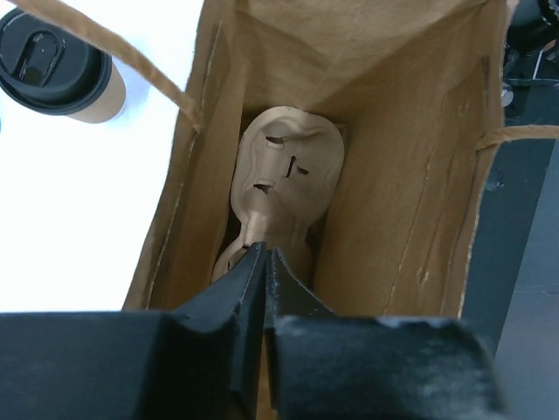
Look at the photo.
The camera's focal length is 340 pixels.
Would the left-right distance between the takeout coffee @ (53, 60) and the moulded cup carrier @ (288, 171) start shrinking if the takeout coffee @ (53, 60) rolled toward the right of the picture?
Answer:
Yes
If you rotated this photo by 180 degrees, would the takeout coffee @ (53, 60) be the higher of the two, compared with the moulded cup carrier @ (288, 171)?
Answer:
No
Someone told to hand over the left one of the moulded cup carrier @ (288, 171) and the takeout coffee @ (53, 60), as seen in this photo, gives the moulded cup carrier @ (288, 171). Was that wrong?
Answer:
Yes
